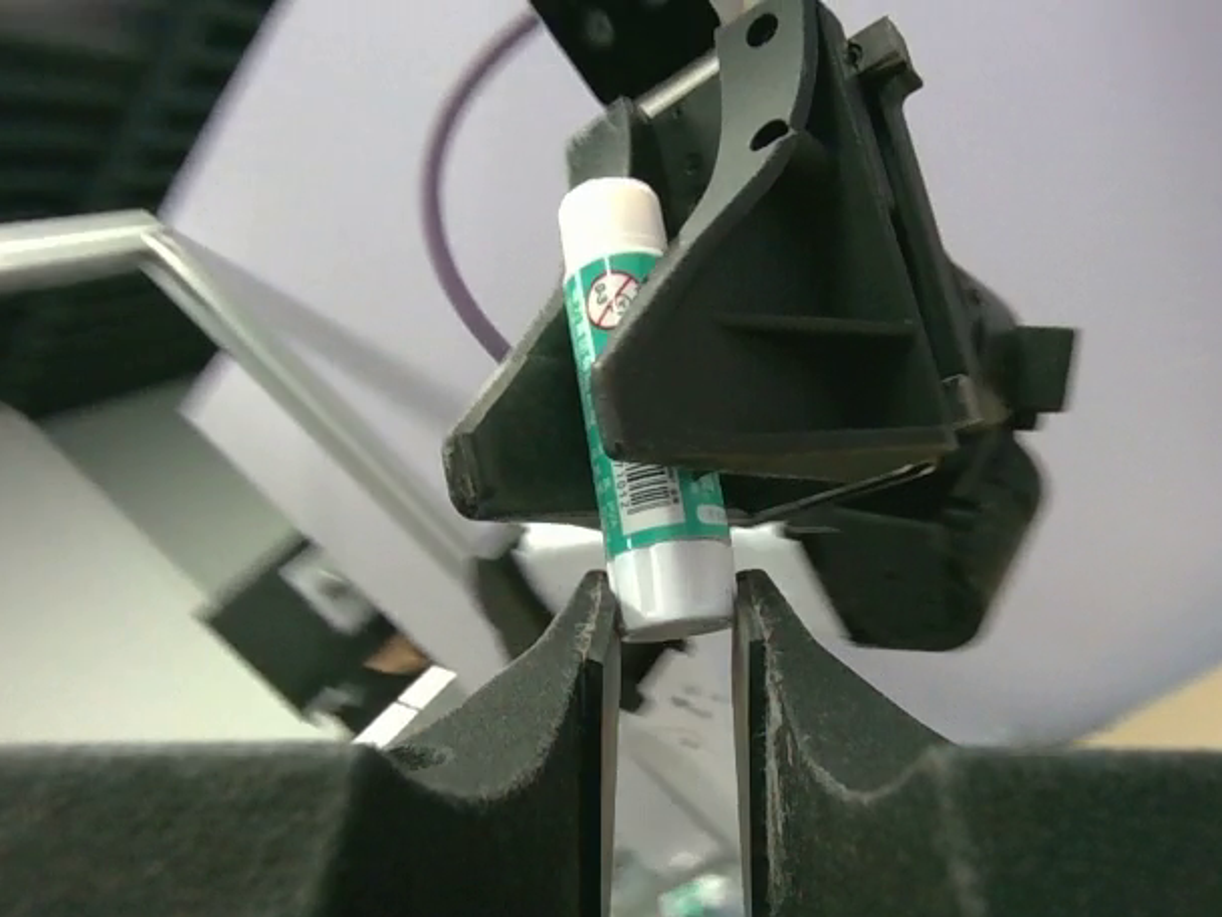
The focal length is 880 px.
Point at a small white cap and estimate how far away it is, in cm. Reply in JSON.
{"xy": [609, 210], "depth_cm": 14.7}
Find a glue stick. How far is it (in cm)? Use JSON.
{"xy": [662, 503], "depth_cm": 12.8}
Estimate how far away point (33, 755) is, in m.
0.034
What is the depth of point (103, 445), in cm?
363.3
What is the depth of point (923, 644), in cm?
30.4
